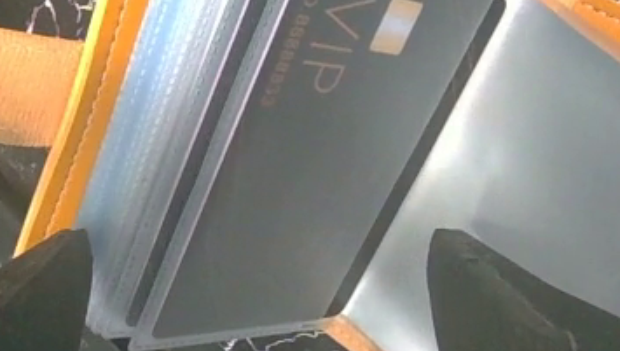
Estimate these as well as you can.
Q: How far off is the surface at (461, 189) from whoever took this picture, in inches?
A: 6.6 inches from the camera.
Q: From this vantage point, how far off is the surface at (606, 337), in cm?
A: Looks like 8.9 centimetres.
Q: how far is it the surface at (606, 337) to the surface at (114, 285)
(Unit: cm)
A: Roughly 8.9 centimetres in a straight line.
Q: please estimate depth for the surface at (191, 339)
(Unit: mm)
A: Its depth is about 161 millimetres.
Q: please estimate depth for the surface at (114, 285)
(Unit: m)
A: Maybe 0.143 metres.
